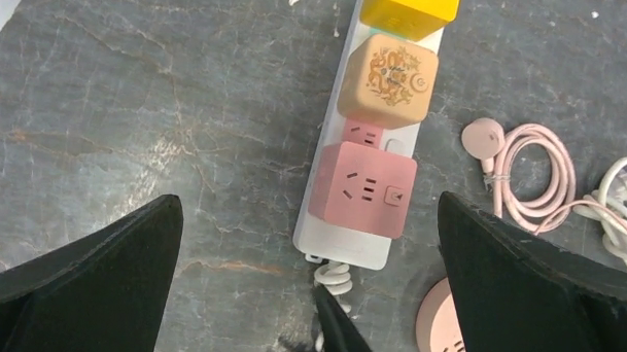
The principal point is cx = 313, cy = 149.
Output the position of the white power strip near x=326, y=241 relative to the camera: x, y, z in cm, axes x right, y down, z forward.
1.1, 7.5, 36.5
Please state where the socket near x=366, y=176 is relative to the camera as three numbers (x, y, z) in cm, using axes x right, y down, z forward.
3.6, 1.9, 31.2
